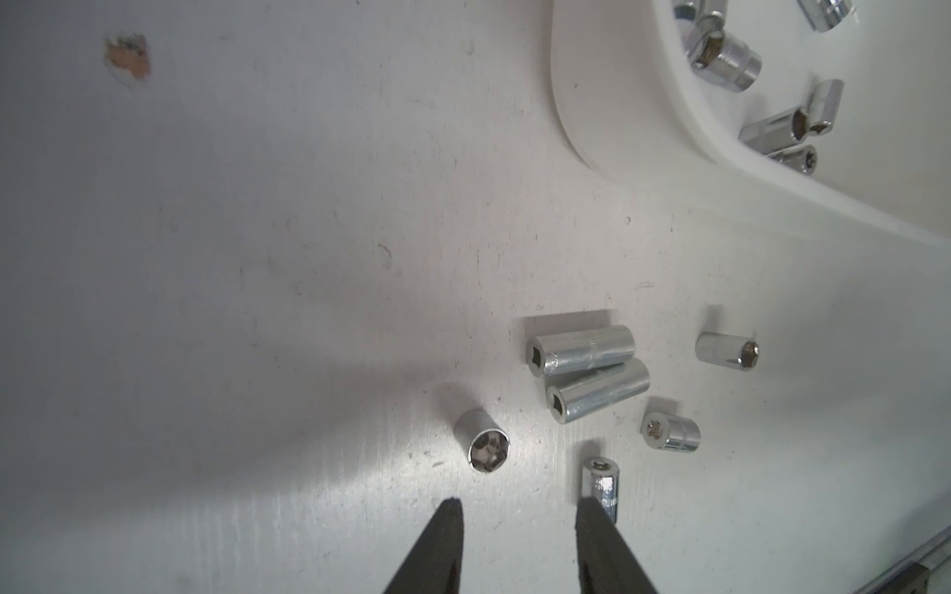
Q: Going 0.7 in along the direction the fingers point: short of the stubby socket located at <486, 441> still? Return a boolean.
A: True
